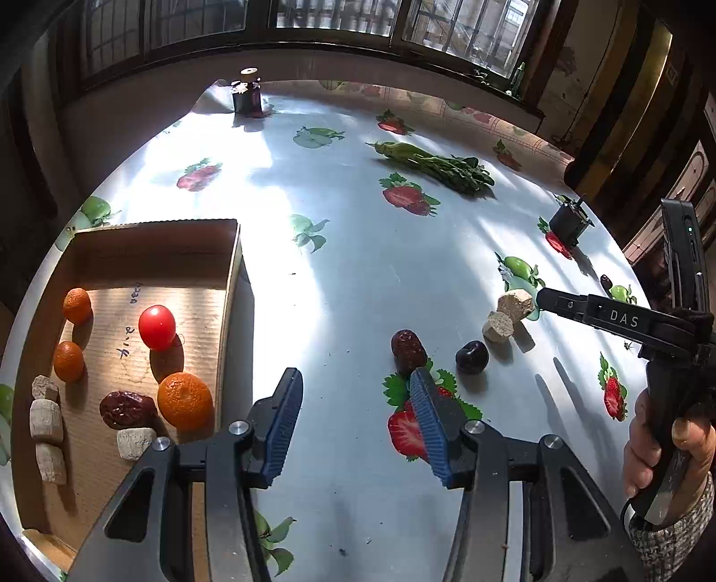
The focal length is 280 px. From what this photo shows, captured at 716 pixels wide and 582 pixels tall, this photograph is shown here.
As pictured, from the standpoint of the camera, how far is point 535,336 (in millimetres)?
235

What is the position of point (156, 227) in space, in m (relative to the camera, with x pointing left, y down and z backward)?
(0.171, -0.063, -0.182)

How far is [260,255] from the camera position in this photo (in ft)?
0.754

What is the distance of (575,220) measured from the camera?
321mm

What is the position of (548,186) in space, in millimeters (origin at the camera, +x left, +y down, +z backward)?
(-440, -264, -480)

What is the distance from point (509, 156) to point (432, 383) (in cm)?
62.3

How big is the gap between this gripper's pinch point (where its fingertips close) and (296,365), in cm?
6.7

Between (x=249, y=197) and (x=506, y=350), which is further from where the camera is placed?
(x=249, y=197)

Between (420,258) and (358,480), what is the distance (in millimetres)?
201

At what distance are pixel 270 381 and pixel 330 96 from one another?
22.01 inches

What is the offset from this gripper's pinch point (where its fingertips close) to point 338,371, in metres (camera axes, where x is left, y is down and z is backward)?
(0.013, 0.013, -0.056)

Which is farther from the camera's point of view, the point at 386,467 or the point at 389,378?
the point at 389,378

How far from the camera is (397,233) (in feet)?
0.901

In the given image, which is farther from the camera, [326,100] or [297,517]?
[326,100]

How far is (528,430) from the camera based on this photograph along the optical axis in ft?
0.589

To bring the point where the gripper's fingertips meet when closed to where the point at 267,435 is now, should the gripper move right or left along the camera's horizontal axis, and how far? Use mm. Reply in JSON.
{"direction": "left", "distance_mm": 28}

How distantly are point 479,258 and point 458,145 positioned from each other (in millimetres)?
343

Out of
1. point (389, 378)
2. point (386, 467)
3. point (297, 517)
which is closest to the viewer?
point (297, 517)

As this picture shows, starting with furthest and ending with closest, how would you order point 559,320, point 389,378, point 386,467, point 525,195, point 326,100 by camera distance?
1. point 326,100
2. point 525,195
3. point 559,320
4. point 389,378
5. point 386,467

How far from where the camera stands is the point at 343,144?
1.236 feet

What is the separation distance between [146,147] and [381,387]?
0.475m

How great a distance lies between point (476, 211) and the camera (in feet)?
1.092

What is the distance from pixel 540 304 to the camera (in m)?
0.193

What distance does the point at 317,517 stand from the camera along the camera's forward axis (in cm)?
12.9

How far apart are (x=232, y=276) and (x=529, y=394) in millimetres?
260

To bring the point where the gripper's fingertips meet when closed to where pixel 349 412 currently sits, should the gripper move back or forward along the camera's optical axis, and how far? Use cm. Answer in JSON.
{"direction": "forward", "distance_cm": 4.1}

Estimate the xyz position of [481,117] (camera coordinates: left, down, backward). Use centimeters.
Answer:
(-27.1, -40.1, -45.5)
